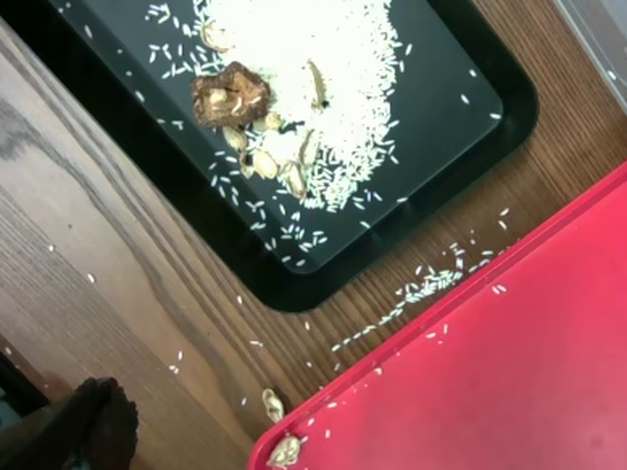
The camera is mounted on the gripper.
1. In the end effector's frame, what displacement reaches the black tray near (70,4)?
181 millimeters left, 54 millimeters up and 251 millimeters forward
